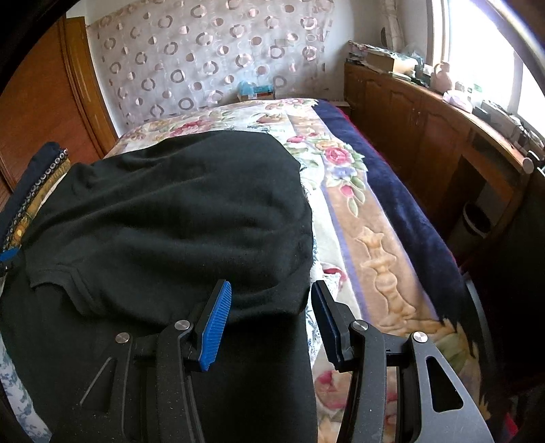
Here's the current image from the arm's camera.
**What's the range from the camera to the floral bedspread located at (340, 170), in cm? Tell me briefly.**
62.2cm from the camera.

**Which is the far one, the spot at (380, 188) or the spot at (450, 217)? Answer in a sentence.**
It's the spot at (450, 217).

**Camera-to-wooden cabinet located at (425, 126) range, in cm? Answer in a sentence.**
It's about 86.5cm away.

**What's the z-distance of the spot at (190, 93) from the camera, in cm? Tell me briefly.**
157.1cm.

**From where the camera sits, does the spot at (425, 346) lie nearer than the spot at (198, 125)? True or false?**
True

